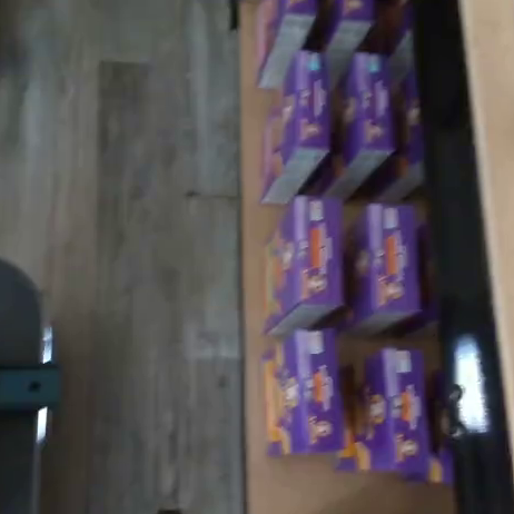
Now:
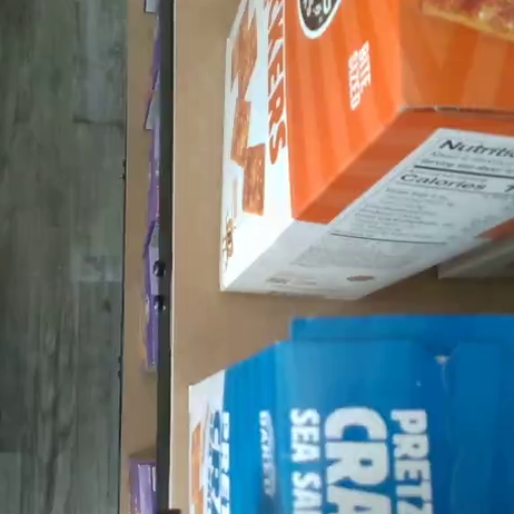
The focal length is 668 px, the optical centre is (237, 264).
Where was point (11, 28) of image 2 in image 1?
[125, 106]
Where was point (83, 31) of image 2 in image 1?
[194, 108]
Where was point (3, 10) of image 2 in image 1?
[118, 89]
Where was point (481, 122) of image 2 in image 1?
out of view
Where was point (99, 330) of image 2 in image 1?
[216, 409]
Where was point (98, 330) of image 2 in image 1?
[215, 409]
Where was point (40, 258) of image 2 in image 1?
[157, 334]
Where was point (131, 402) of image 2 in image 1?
[258, 487]
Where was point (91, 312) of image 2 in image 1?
[208, 389]
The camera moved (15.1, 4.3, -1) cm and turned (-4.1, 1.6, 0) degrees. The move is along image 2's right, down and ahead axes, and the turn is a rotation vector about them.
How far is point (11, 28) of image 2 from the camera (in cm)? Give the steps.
Same point in image 1: (125, 106)
Lens distortion: small
Without the rotation = (125, 106) rotated by (4.1, -1.6, 0) degrees = (103, 54)
Parallax in x = 103 - 11 = 92 px
Pixels from centre = 103 - 237 = -134 px
Depth = (focal length * move right - pixels from centre * move ahead) / parallax = (668 * 15.1 - (-134) * (-1)) / 92 = (10086.8 - 134) / 92 = 9952.8 / 92 = 108.2 cm
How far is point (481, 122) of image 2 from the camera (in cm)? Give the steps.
Same point in image 1: out of view, so can't triangulate
Estimated depth ≈ 13.9 cm
